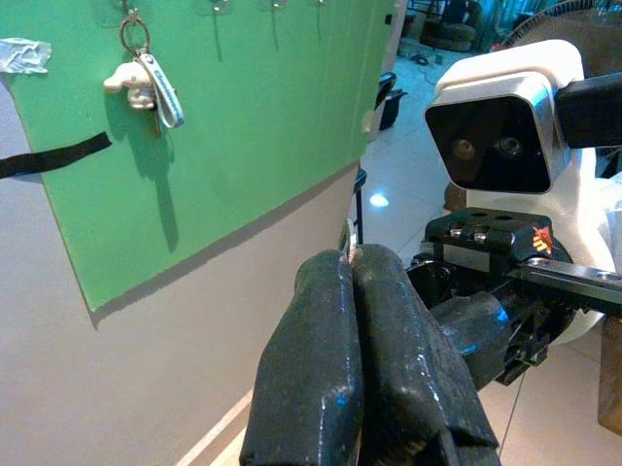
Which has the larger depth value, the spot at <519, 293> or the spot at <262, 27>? the spot at <262, 27>
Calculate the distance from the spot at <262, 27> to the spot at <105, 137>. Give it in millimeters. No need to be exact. 217 millimetres
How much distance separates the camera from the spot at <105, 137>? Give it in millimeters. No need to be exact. 348 millimetres
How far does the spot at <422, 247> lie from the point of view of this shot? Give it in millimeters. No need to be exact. 164 millimetres
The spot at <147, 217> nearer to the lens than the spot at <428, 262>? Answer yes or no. no
